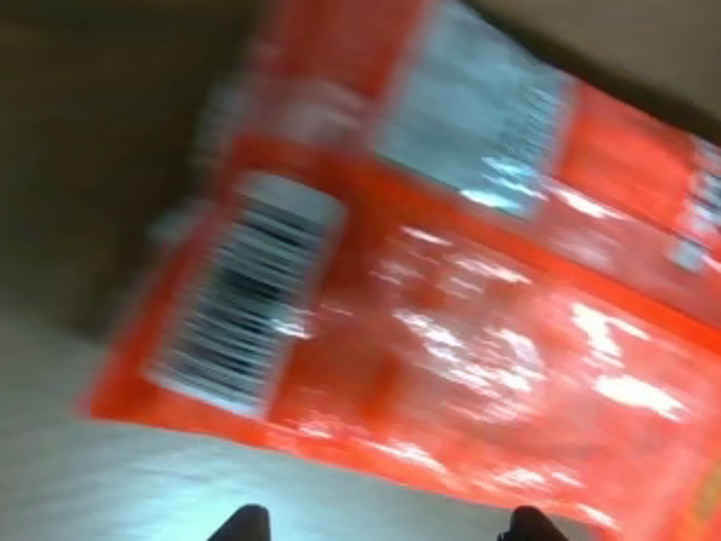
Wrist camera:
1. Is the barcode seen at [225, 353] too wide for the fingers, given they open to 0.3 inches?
Yes
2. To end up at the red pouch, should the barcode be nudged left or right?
Right
